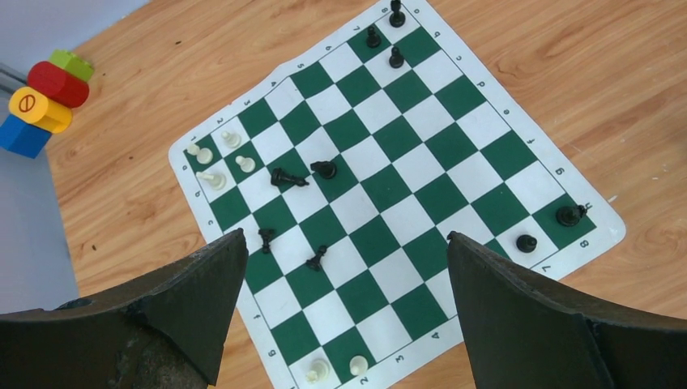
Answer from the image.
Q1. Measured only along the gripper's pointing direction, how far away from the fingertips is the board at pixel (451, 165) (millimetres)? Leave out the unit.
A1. 152

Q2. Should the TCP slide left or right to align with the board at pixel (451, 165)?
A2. right

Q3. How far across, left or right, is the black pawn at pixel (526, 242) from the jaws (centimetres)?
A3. right by 15.2

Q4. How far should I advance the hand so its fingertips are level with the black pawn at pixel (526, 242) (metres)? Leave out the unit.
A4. 0.077

